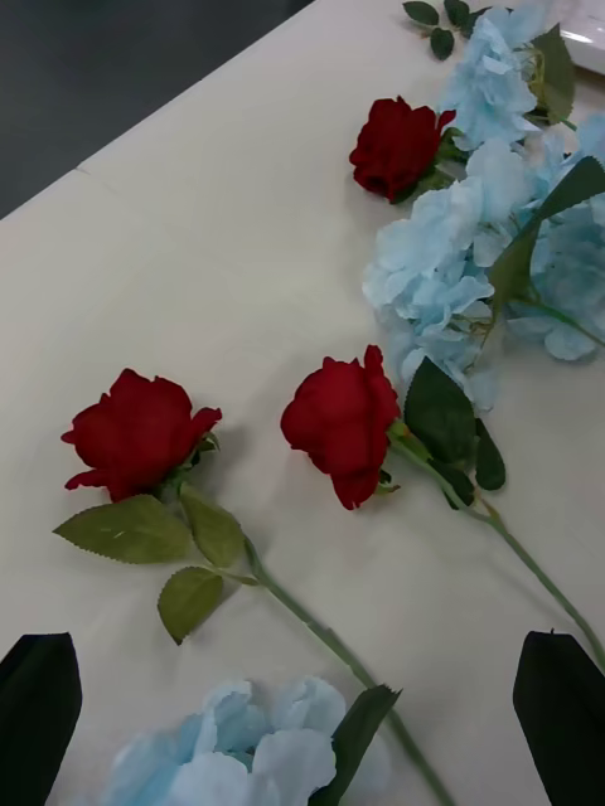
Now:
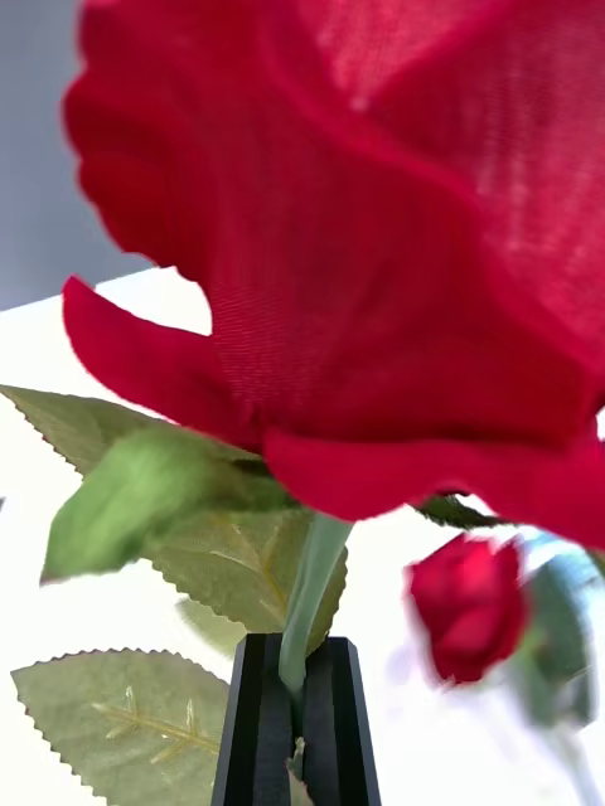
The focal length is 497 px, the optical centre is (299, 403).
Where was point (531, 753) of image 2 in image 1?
[463, 529]
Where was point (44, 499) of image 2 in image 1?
out of view
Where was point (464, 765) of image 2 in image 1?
[404, 562]
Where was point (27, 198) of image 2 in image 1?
out of view
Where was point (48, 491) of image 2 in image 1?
out of view
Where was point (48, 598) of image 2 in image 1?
out of view
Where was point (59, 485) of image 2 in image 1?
out of view
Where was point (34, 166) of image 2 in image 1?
out of view
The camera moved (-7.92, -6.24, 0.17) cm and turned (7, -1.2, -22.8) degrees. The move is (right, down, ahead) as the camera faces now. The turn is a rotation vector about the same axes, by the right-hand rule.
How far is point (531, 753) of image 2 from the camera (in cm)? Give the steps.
Same point in image 1: (463, 529)
Lens distortion: too large to triangulate
Estimated depth: about 30.8 cm
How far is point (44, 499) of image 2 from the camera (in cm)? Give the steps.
Same point in image 1: out of view, so can't triangulate
Estimated depth: about 31.9 cm
